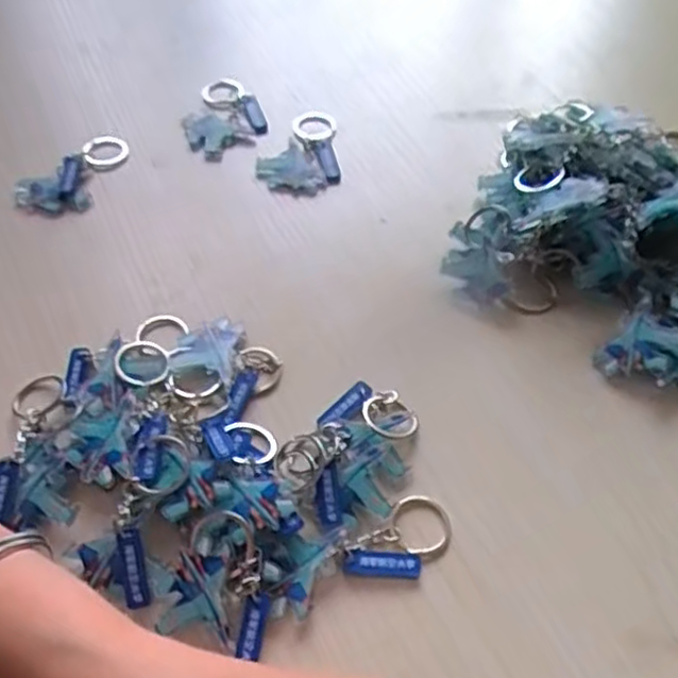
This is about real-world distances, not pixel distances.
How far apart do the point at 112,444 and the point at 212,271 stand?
11.5 cm

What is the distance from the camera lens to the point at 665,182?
14.46 inches

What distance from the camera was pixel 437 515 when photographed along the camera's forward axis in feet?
0.936

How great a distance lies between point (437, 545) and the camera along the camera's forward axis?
0.911 feet

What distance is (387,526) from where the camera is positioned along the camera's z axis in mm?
280

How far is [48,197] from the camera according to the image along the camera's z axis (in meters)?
0.393

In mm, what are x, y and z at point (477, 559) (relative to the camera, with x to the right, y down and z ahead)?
(55, 87, 279)

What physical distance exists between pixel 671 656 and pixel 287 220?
278 millimetres

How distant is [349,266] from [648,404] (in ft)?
0.542

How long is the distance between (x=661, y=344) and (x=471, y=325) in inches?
3.38

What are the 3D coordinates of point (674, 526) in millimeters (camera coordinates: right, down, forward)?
(136, 76, 286)

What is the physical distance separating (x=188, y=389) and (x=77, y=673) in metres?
0.155

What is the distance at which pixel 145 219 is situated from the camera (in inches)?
15.91

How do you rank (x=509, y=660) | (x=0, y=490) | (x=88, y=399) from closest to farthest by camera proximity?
(x=509, y=660)
(x=0, y=490)
(x=88, y=399)

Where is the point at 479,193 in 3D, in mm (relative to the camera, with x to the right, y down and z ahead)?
(78, -80, 399)

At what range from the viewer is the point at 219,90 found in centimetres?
45.8

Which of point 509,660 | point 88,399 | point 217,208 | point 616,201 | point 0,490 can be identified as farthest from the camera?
point 217,208

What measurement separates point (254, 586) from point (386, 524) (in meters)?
0.057

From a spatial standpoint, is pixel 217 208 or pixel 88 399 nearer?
pixel 88 399

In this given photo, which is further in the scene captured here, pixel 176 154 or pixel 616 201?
pixel 176 154

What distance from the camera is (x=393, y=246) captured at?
0.389m

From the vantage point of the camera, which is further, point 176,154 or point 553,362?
point 176,154

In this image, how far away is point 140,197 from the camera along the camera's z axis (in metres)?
0.413
